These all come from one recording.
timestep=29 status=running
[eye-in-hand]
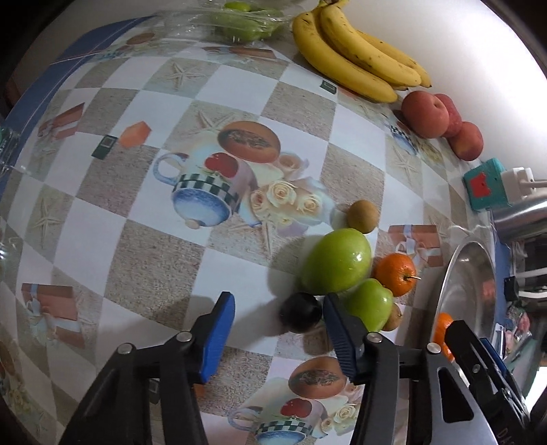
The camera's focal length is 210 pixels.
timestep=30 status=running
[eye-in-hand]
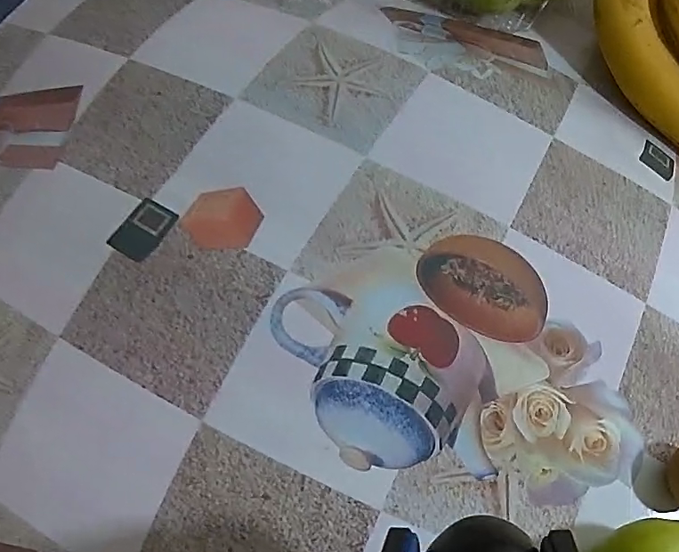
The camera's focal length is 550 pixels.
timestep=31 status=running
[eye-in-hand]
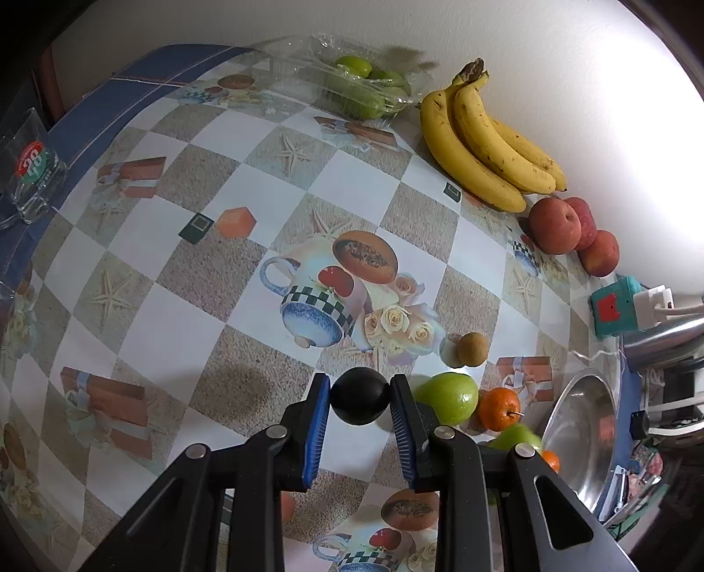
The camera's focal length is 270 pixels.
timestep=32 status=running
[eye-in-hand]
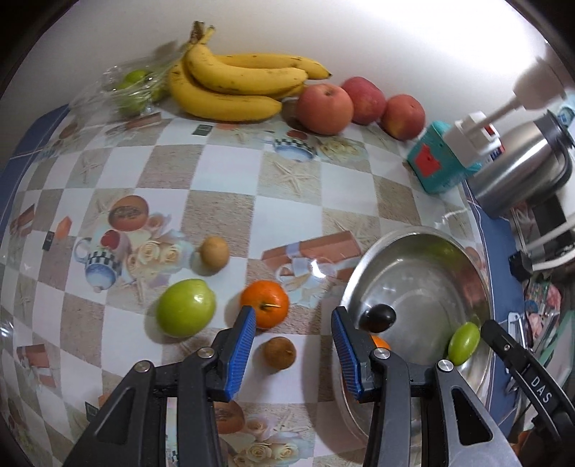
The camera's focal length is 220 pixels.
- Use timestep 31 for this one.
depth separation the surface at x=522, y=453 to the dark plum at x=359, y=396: 49 mm.
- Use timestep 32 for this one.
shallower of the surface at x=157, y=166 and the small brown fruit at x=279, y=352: The small brown fruit at x=279, y=352.
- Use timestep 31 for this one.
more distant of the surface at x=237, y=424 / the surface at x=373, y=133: The surface at x=373, y=133.
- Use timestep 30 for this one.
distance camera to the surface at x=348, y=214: 216 mm.
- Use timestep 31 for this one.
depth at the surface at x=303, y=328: 179 mm.
